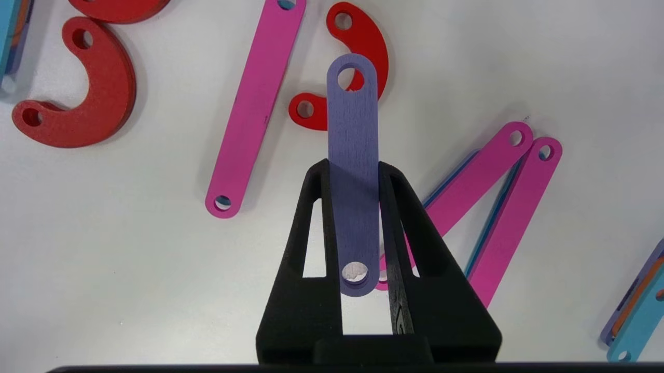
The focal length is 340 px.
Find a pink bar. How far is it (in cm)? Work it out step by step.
Location: (280, 21)
Edge pixels: (235, 100), (271, 111)
Apparent size = sqrt((271 - 235)^2 + (111 - 100)^2) = 38 px
Real size: about 2.0 cm
Depth = focal length * real size / apparent size = 340 * 2.0 / 38 = 17.9 cm
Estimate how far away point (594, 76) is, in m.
0.197
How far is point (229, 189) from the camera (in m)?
0.187
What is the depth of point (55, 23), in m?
0.170
